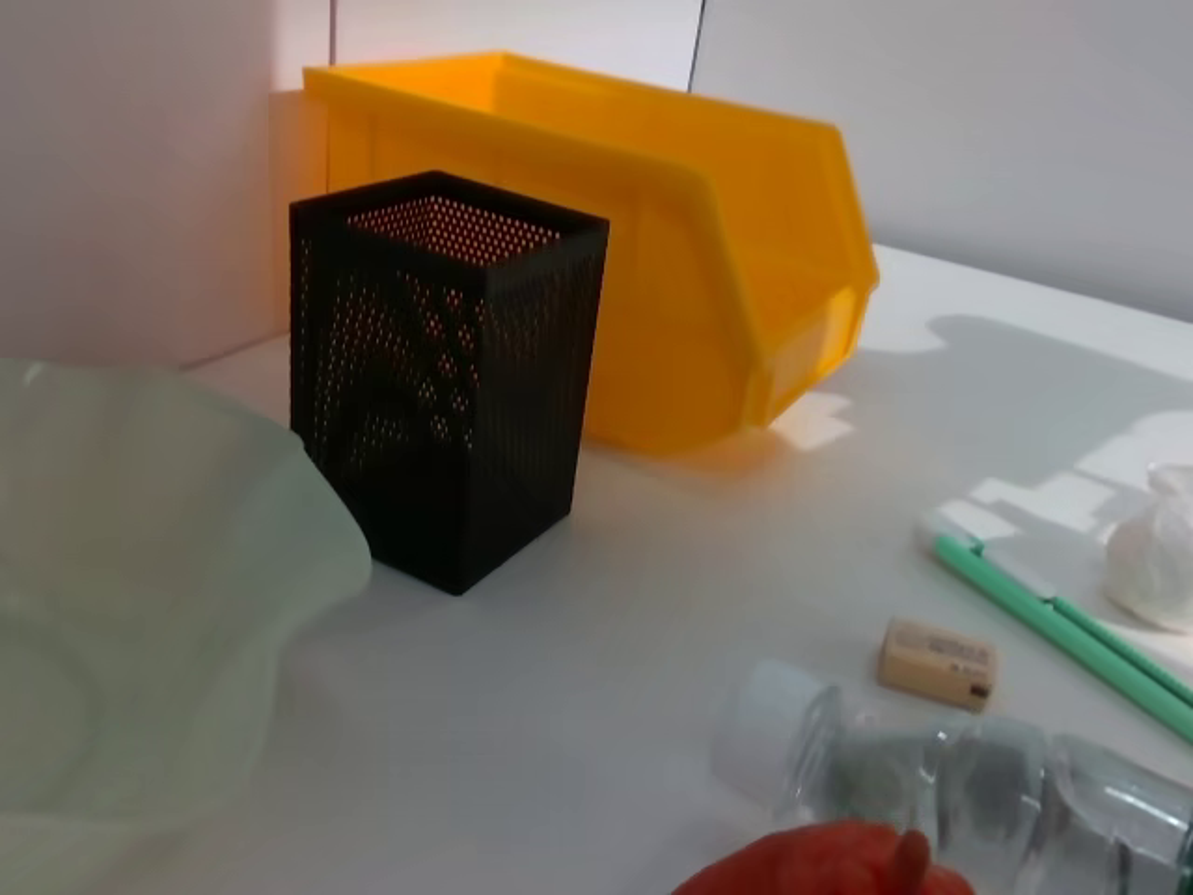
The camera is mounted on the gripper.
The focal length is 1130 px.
Query: Suppose a toy car drives from the eraser straight to the photo's left side. Does it have to cross the middle of the photo?
Result: yes
Query: Would a sleeve tailored to the pen holder at column 450, row 373 be too loose on the eraser?
Result: yes
